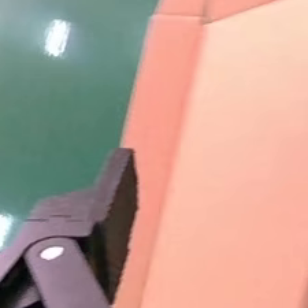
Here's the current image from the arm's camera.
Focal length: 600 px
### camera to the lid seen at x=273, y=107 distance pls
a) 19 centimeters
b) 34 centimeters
b

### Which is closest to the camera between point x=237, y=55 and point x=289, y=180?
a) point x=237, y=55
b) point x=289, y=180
b

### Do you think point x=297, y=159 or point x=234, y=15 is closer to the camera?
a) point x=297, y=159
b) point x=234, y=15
a

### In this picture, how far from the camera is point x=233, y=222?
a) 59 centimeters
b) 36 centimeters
b

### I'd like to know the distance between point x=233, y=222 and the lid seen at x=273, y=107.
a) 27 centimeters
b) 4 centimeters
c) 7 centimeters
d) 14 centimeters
c

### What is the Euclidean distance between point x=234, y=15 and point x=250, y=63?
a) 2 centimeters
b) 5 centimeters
b

